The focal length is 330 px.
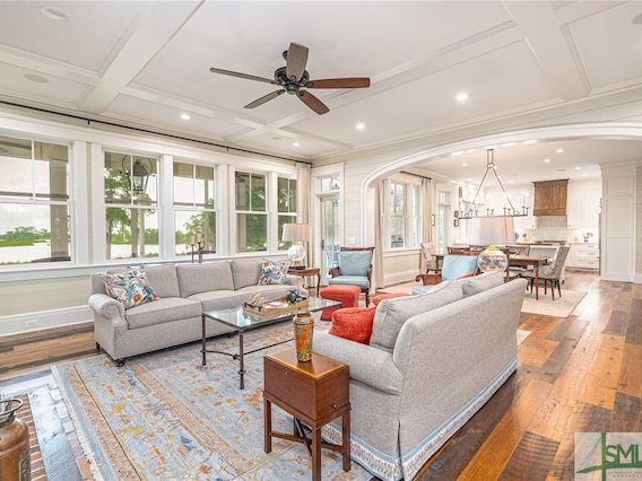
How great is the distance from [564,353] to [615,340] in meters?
0.93

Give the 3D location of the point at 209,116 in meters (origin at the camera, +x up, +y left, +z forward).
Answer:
(1.80, 1.61, 4.87)

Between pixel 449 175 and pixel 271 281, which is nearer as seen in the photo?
pixel 271 281

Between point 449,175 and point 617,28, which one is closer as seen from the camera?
point 617,28

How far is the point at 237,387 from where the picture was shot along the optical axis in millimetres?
2770

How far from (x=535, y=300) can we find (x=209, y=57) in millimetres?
6230

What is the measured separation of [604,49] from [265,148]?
525 centimetres

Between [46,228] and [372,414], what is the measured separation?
16.6 ft

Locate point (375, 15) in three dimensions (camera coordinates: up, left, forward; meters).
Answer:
(1.79, -0.44, 2.61)

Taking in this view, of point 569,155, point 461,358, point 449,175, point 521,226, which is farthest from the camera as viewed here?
point 521,226

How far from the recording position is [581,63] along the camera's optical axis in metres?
3.29

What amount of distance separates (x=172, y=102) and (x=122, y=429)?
3762 millimetres

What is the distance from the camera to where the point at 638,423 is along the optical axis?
2.17 metres

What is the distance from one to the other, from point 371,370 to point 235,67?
3.26 meters

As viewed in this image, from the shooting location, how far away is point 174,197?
5.74 m

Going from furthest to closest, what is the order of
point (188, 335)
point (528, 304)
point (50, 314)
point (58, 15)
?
point (528, 304), point (50, 314), point (188, 335), point (58, 15)

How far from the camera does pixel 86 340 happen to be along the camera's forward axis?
13.2 feet

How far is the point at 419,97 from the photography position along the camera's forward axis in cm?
418

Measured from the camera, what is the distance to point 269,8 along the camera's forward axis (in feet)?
8.33

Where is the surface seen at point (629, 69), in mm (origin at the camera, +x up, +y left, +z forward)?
(1810, -3258, 3423)

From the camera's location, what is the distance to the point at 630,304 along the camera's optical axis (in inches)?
216

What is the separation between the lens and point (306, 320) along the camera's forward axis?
72.4 inches

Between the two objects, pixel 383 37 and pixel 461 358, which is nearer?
pixel 461 358
